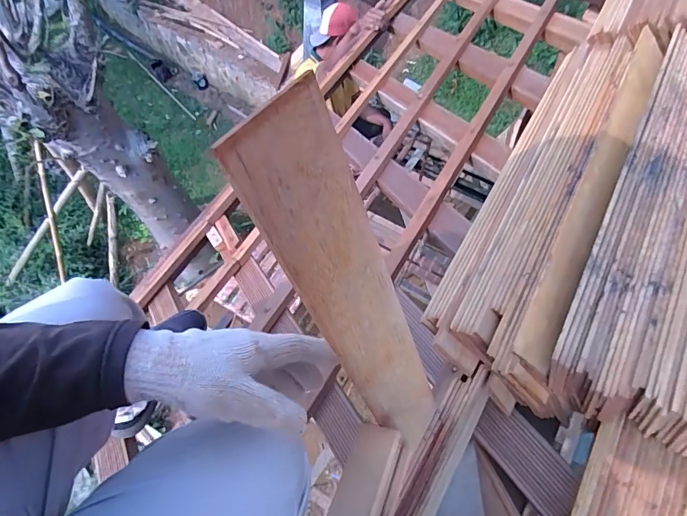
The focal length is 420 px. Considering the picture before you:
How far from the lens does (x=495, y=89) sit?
106.0cm

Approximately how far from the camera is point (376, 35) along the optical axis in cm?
158.1

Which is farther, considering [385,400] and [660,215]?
[660,215]

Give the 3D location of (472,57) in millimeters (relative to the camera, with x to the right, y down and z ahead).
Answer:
(403, -627, 1306)

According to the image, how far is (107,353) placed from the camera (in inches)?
12.77

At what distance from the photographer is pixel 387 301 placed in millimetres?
356

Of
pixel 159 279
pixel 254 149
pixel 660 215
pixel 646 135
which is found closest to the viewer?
pixel 254 149

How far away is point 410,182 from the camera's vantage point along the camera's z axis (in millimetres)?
1040

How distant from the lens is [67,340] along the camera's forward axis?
32.3 centimetres

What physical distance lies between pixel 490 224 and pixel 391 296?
0.304 metres

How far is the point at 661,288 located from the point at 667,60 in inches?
16.46

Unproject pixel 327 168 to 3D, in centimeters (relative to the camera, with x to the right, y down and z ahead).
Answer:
(-1.0, -5.5, 25.6)

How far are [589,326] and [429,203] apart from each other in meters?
0.484

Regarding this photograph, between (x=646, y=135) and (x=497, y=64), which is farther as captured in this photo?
(x=497, y=64)

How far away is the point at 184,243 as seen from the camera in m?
1.138

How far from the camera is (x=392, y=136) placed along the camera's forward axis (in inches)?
42.52

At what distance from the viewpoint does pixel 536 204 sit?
0.582m

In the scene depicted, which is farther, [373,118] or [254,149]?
[373,118]

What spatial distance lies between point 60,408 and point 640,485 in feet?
1.768

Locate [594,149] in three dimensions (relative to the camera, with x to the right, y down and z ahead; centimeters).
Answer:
(34.0, -14.7, 56.6)

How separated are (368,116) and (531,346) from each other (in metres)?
2.274

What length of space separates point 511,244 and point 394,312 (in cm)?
26.6

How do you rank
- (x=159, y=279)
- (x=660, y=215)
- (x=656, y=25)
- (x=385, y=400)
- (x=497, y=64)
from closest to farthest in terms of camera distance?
(x=385, y=400) → (x=660, y=215) → (x=656, y=25) → (x=159, y=279) → (x=497, y=64)
